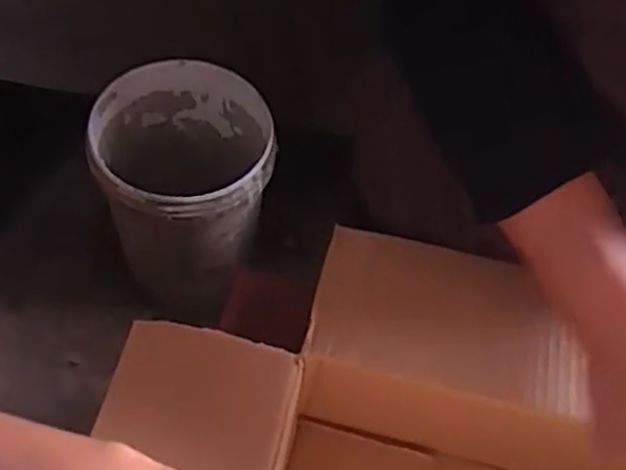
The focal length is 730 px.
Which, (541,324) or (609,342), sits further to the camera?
(541,324)

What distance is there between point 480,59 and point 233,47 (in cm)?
41.7

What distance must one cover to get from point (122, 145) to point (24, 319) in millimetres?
365

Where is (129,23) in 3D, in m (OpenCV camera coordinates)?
(-0.331, -0.377, 1.323)

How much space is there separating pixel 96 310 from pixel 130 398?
2.911 feet

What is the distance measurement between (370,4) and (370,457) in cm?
77.5

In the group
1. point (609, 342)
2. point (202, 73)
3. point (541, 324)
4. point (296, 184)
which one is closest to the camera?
point (609, 342)

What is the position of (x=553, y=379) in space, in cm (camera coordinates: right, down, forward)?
(17.7, 10.7, 54.4)

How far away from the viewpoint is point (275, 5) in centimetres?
119.7

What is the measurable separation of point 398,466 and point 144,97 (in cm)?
90.6

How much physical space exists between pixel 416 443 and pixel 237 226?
68.4 centimetres

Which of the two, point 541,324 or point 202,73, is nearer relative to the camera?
point 541,324

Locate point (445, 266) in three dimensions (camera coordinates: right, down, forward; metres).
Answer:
(0.100, 0.025, 0.562)

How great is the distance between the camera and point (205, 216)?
1.133 m

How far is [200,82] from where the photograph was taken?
1282 mm

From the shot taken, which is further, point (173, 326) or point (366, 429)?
point (366, 429)

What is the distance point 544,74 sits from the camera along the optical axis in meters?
1.182

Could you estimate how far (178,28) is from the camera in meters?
1.298

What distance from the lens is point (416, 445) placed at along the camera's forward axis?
599 millimetres

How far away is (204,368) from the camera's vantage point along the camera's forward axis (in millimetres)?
491

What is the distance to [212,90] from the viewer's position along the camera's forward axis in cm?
129.0

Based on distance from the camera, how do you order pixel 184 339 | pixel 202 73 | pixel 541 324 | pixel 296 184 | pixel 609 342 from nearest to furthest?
pixel 609 342, pixel 184 339, pixel 541 324, pixel 202 73, pixel 296 184

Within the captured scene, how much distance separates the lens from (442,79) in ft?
4.059
